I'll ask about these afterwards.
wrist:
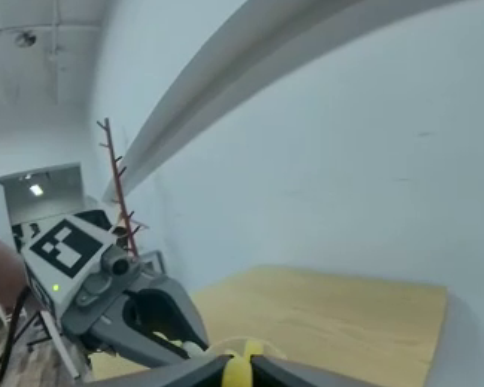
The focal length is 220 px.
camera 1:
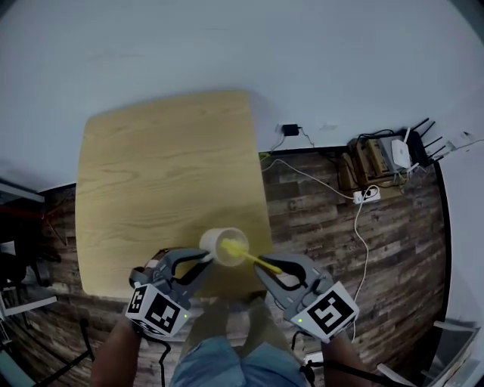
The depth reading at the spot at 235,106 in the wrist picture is 0.806 m.
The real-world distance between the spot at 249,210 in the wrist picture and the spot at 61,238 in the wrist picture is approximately 0.674 m.
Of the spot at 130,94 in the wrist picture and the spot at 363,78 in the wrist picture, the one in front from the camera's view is the spot at 363,78 in the wrist picture.
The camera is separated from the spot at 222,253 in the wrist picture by 0.997 m.
